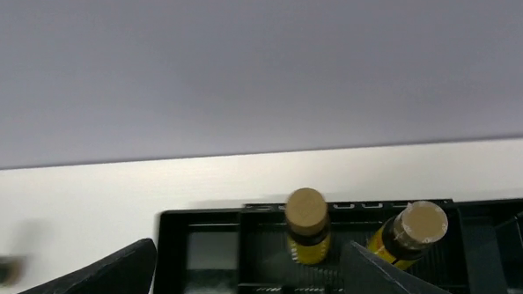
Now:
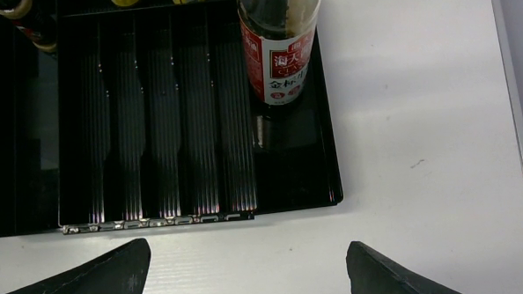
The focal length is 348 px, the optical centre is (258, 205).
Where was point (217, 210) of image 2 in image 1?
out of view
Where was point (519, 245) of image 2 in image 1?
out of view
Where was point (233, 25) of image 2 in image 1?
hidden
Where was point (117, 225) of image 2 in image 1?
out of view
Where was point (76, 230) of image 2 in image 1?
out of view
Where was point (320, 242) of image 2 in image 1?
out of view
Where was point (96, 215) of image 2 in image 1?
out of view
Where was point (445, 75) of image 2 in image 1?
out of view
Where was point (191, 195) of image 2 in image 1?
out of view
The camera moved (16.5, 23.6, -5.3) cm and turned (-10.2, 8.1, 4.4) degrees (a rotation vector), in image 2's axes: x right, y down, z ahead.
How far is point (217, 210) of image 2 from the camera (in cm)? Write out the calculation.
Match in image 1: out of view, so can't triangulate
Depth ≈ 40.4 cm
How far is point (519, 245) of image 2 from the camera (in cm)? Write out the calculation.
Match in image 1: out of view, so can't triangulate
Depth ≈ 39.7 cm
